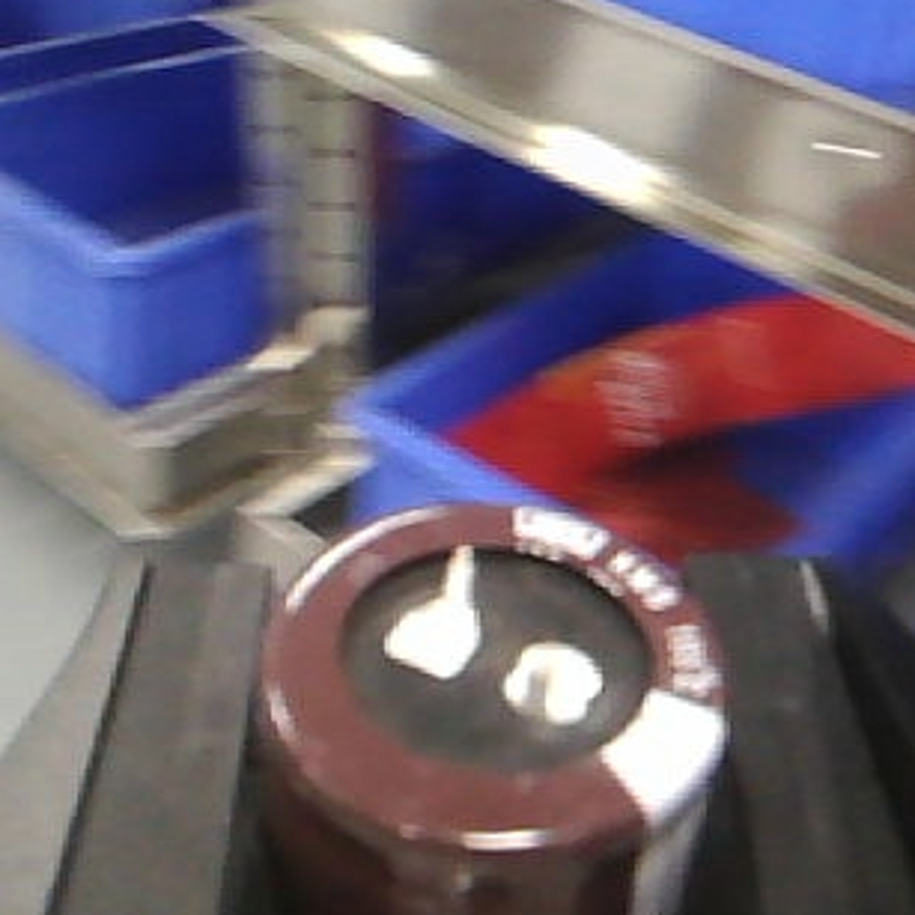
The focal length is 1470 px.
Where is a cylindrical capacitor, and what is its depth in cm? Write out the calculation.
Location: (496, 725)
Edge pixels: (269, 768), (713, 768)
Span in pixels = 713 − 269 = 444 px
Physical span ≈ 2.8 cm
Distance from the camera = focal length × physical span / span in pixels = 1470 × 2.8 / 444 = 9.3 cm
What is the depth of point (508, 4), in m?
0.765
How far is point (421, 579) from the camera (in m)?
0.103
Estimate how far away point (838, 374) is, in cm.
120.5
